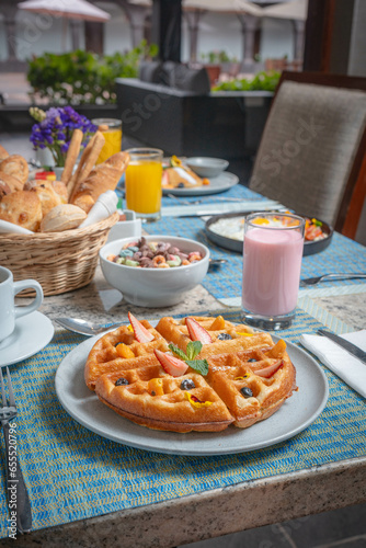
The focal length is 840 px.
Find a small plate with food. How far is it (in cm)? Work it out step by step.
Position in the image: (236, 232)
Edge pixels: (205, 229), (331, 237)
Span in the image = √((331 − 205)² + (237 − 229)²) = 126 px
True span ≈ 19.9 cm
Depth = focal length × true span / span in the image = 840 × 19.9 / 126 = 132.7 cm
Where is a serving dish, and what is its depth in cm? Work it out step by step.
Position in the image: (193, 441)
Edge pixels: (64, 408), (318, 414)
Span in the image = √((318 − 64)² + (414 − 408)²) = 254 px
True span ≈ 24.2 cm
Depth = focal length × true span / span in the image = 840 × 24.2 / 254 = 80.0 cm
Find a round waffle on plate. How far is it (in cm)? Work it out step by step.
Position in the image: (190, 374)
Edge pixels: (84, 369), (293, 378)
Span in the image = √((293 − 84)² + (378 − 369)²) = 209 px
True span ≈ 20.6 cm
Depth = focal length × true span / span in the image = 840 × 20.6 / 209 = 82.8 cm
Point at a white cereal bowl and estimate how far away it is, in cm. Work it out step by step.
Position in the image: (155, 277)
Edge pixels: (104, 276), (206, 272)
Span in the image = √((206 − 104)² + (276 − 272)²) = 102 px
True span ≈ 12.7 cm
Depth = focal length × true span / span in the image = 840 × 12.7 / 102 = 104.6 cm
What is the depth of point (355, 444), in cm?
79.8
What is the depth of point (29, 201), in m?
1.08
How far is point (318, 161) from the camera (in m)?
1.79
